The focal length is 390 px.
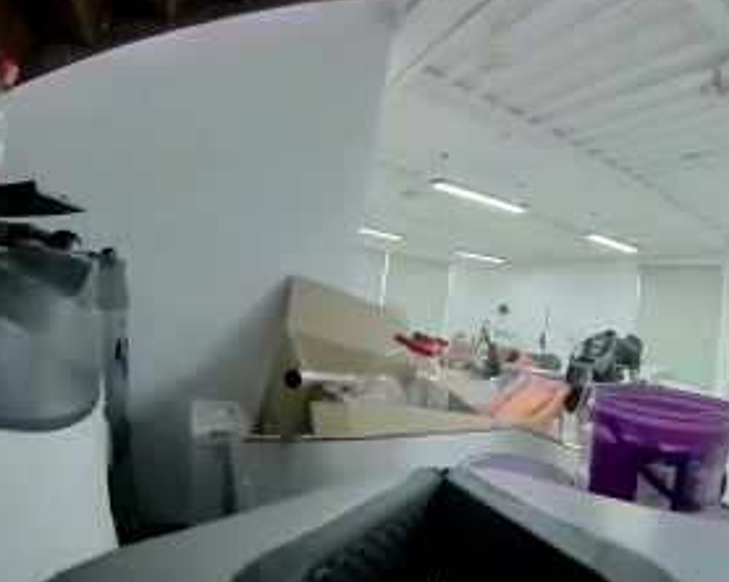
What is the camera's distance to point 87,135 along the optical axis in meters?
1.176

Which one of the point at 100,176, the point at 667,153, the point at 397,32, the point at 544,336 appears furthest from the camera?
the point at 544,336

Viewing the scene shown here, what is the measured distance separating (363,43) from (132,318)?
4.713 feet

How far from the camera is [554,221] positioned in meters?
4.538

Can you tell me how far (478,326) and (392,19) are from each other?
16.274 ft

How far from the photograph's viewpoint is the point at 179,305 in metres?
1.365

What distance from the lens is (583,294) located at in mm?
5290

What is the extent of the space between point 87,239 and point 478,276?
5.265m

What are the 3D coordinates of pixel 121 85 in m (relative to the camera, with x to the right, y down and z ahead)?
(-0.850, -0.682, 1.197)

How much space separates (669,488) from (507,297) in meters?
5.736

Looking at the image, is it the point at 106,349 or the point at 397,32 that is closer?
the point at 106,349

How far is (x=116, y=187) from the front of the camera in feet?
4.068

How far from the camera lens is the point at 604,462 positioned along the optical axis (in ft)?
1.079

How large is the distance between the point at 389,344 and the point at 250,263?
2.027 ft

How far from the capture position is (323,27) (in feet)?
4.893

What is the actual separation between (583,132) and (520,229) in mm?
2215

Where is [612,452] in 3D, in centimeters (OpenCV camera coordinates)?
(23.2, 16.0, 31.9)

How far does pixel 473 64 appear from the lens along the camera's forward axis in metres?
2.189

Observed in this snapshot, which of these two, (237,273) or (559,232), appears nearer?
(237,273)

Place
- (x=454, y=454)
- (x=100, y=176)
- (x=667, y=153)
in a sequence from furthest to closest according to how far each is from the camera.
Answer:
(x=667, y=153) > (x=100, y=176) > (x=454, y=454)

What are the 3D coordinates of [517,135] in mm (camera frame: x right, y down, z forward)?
(1134, -1195, 2709)

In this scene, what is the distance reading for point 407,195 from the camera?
4.356 meters

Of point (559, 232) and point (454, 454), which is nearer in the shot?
point (454, 454)
